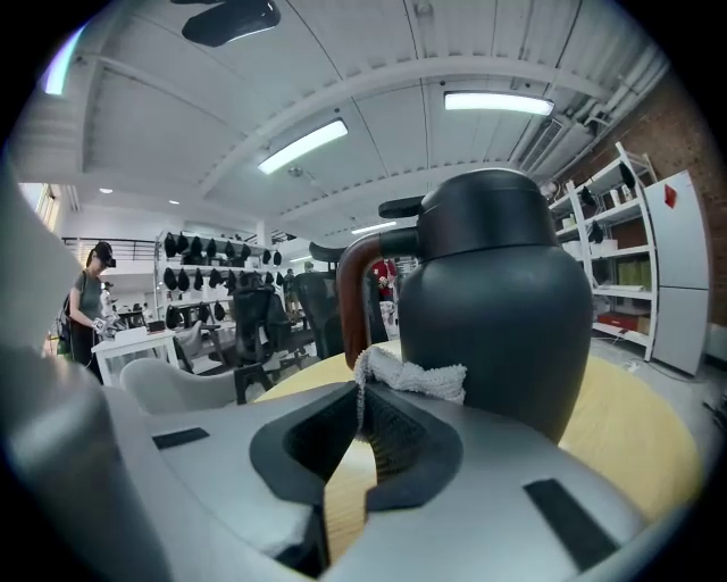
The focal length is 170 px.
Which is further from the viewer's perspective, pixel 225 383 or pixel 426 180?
pixel 426 180

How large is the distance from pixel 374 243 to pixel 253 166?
9.979ft

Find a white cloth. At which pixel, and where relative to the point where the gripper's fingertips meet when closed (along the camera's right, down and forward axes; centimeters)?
(420,379), offset (3.9, -0.5, -1.7)

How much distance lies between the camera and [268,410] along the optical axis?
0.069 meters

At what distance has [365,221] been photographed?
15.052 ft

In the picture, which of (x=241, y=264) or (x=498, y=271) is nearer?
(x=498, y=271)

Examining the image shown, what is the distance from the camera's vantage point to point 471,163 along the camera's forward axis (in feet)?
7.514

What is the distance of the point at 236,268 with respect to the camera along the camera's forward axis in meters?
2.185

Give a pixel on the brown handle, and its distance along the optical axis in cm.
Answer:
(348, 300), 12.8 cm

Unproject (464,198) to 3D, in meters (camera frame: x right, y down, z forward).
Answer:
(0.049, -0.048, 0.071)

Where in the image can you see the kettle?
(501, 319)

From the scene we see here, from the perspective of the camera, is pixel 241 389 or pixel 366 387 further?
pixel 241 389

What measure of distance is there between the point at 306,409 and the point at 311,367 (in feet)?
0.980

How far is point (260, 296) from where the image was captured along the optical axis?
56.94 inches

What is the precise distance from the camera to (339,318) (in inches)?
36.08

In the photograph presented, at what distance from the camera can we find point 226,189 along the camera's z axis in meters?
2.160

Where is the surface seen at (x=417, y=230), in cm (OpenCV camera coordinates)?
(3.7, -4.6, 11.3)

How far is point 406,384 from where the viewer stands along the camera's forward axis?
9.3cm

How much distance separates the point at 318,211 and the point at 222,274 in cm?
255.9

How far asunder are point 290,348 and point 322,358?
114.4 centimetres
